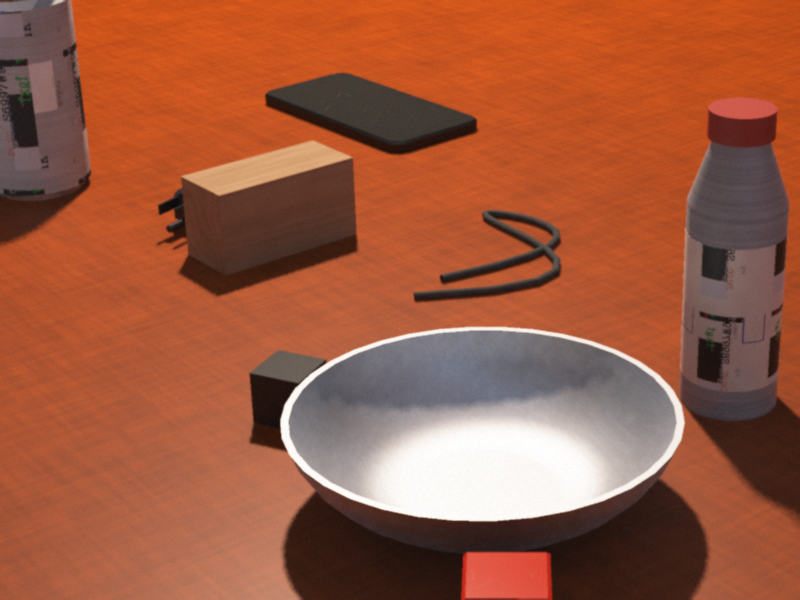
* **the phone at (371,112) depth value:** 119 centimeters
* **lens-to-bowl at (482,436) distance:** 77 centimeters
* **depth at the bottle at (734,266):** 75 centimeters
